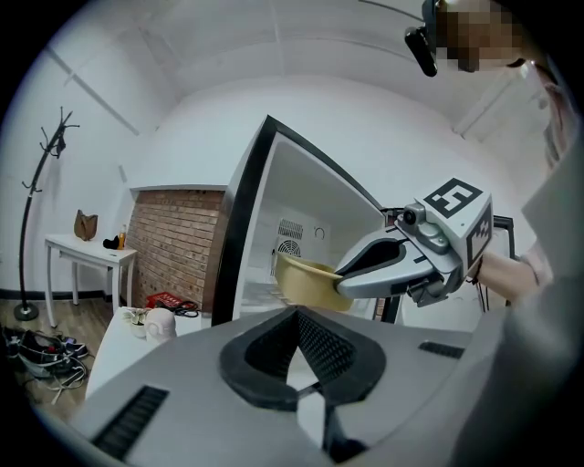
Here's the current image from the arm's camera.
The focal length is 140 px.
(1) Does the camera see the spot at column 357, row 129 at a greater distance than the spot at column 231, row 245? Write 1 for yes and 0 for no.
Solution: 1
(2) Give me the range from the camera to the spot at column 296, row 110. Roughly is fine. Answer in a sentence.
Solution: The spot at column 296, row 110 appears at a camera distance of 92 centimeters.
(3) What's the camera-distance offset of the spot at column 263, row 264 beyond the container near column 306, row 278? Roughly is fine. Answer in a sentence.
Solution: The additional distance from the camera to the spot at column 263, row 264, beyond the container near column 306, row 278, is 22 centimeters.
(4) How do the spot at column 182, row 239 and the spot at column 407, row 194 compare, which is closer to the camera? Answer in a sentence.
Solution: Out of the spot at column 182, row 239 and the spot at column 407, row 194, closest to the camera is the spot at column 407, row 194.
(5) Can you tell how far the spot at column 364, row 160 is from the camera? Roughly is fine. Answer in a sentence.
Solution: The camera sees the spot at column 364, row 160 at a depth of 77 centimeters.
